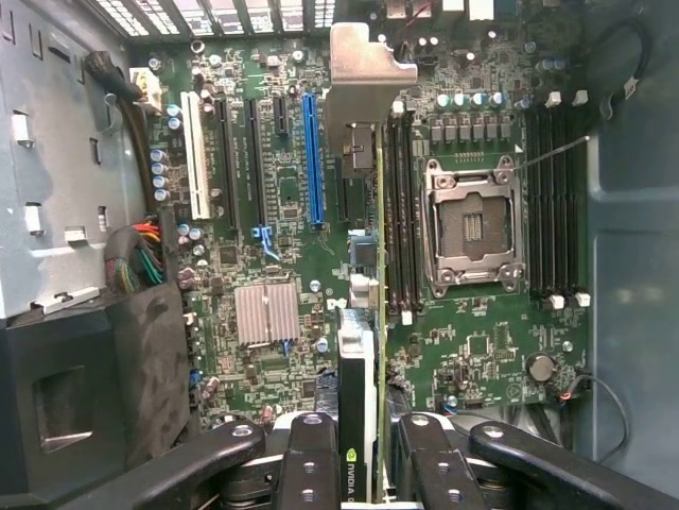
How distant is point 198,461 from the motherboard located at 277,213? A rough figure will do.
Answer: 232 millimetres
Less than 400 millimetres between the lens and point 662,184? Yes or no?
Answer: yes
the depth at point 198,461? A rough figure will do.
Answer: 85 millimetres
Is the motherboard located at 277,213 less than 730 millimetres from the camera? Yes or no?
Answer: yes
Point 462,491 vs point 605,349, which is nearer the lens?
Answer: point 462,491
What distance separates point 551,118 from the camera? A rough figure will do.
Answer: 307 millimetres
Could you work out the distance between point 605,349 and point 462,491? A rough figure will do.
Answer: 297 millimetres
